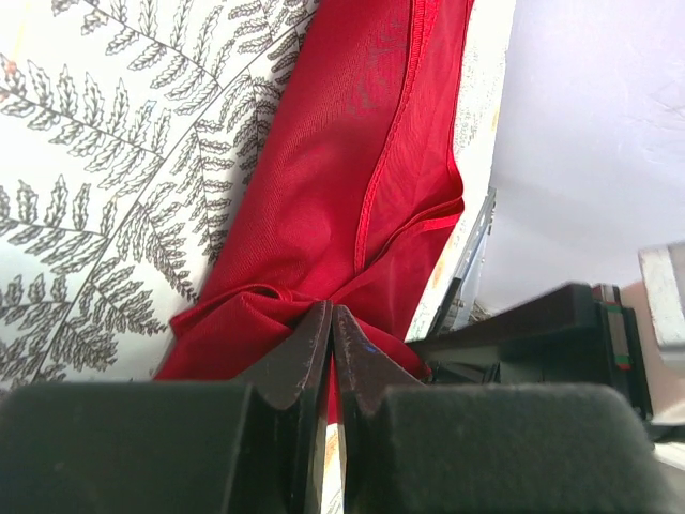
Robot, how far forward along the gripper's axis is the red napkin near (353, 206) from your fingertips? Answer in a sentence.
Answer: The along-axis distance from the fingertips to the red napkin near (353, 206) works out to 47 mm.
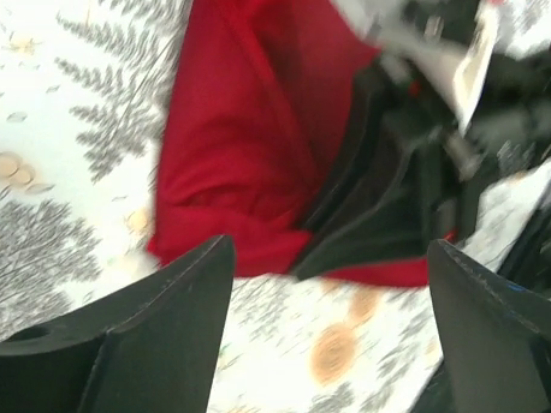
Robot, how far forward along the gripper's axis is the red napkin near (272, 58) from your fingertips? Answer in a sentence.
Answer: The along-axis distance from the fingertips to the red napkin near (272, 58) works out to 143 mm.
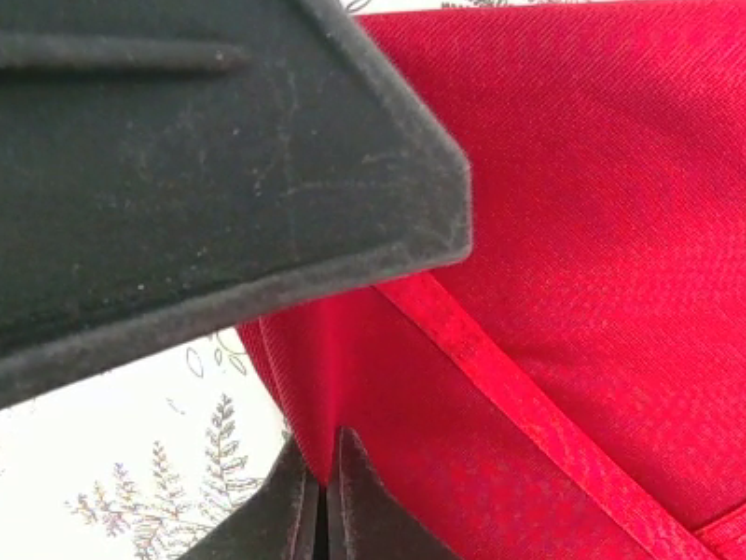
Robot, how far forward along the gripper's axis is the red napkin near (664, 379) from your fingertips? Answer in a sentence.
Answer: The along-axis distance from the fingertips to the red napkin near (664, 379) works out to 8 mm.
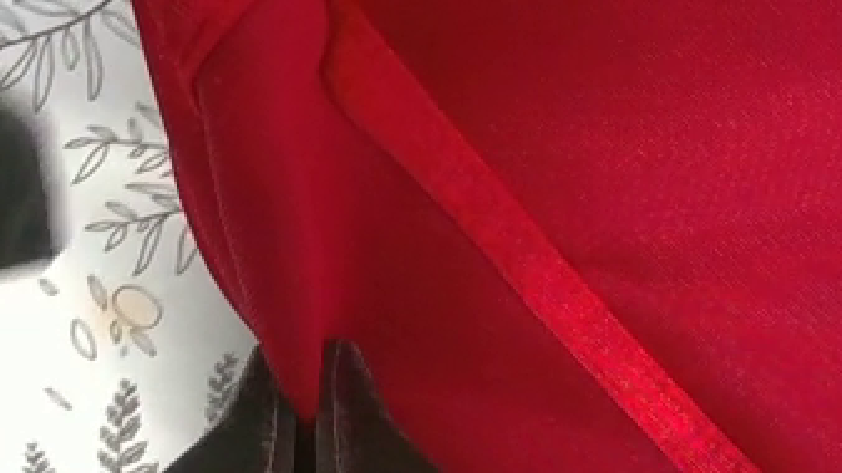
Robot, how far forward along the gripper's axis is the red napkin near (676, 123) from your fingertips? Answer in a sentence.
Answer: The along-axis distance from the fingertips to the red napkin near (676, 123) works out to 18 mm.
